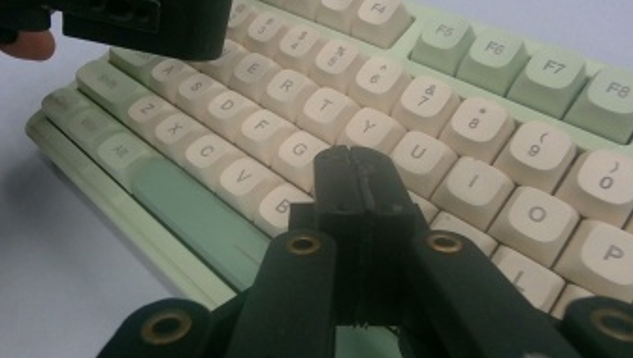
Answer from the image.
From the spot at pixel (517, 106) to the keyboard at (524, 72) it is 0.011 metres.
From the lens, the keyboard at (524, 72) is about 0.128 metres away.
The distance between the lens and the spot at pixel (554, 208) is 0.109 metres.
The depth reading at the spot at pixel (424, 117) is 0.131 metres.
